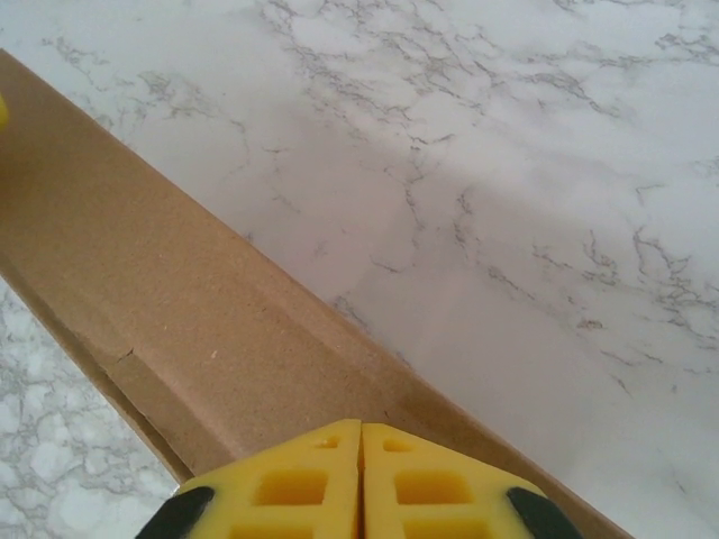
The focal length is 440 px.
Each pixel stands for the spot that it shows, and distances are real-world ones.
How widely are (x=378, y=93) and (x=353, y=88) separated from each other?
0.068ft

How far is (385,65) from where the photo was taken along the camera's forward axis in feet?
1.07

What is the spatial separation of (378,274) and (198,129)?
19.5 centimetres

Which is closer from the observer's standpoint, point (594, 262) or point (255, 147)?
point (594, 262)

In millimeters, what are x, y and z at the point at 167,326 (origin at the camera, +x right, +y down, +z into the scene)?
(-53, 15, 123)

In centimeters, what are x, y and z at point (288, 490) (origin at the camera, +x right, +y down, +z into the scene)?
(-1.2, 3.5, 7.2)

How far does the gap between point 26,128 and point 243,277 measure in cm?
10.4

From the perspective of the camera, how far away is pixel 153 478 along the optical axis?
274mm

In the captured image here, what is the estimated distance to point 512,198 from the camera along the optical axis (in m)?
0.27

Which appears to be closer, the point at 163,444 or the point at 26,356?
the point at 163,444

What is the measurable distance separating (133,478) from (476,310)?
0.24 meters

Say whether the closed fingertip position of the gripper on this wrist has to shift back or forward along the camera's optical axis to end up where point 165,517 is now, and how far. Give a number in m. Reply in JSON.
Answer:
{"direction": "back", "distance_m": 0.036}

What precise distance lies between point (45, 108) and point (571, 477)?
0.929ft

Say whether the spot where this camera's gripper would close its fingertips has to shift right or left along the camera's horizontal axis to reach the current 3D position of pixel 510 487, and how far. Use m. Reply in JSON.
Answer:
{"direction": "right", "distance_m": 0.021}

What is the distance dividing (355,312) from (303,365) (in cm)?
16.0

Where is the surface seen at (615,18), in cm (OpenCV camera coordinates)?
(17.2, -17.1, 29.4)

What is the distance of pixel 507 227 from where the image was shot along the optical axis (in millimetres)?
269

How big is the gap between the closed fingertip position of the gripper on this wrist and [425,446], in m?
0.02

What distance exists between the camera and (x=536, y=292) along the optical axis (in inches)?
9.99

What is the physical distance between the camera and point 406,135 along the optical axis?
305mm

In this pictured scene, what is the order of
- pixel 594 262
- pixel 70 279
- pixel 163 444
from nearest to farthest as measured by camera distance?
pixel 163 444 < pixel 70 279 < pixel 594 262

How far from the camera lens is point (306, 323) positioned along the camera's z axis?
0.12 meters

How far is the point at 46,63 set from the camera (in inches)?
16.65

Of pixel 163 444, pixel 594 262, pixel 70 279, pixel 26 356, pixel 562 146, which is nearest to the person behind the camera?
pixel 163 444

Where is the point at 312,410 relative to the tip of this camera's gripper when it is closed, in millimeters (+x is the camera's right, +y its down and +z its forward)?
(-12, -1, 19)

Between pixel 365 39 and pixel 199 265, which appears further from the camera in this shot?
pixel 365 39

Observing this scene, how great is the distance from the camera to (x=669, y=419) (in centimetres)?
22.0
